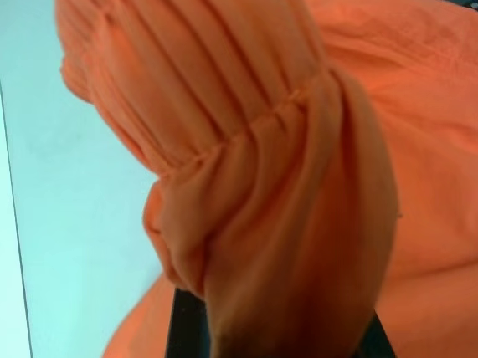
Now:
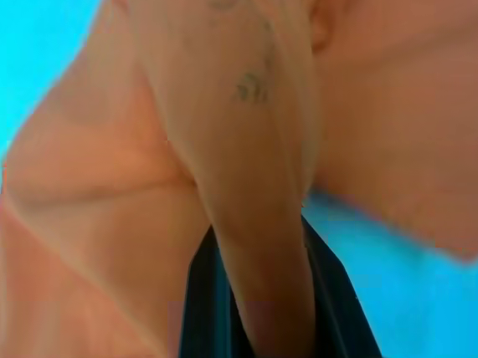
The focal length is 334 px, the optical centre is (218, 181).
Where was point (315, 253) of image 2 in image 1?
on the gripper
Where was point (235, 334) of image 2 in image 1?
on the gripper
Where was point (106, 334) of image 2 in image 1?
out of view
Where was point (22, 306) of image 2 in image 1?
out of view
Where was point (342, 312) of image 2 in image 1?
on the gripper
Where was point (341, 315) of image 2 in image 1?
on the gripper
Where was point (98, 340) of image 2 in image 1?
out of view
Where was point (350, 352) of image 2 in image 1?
on the gripper
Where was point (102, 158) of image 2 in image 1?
out of view
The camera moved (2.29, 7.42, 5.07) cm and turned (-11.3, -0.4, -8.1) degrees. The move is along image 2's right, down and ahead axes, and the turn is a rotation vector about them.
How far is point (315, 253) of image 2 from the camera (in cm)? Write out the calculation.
In image 1: it moves with the camera, so can't triangulate
Estimated depth ≈ 7.0 cm
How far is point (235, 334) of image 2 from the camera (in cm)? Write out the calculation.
In image 1: it moves with the camera, so can't triangulate
Estimated depth ≈ 5.8 cm
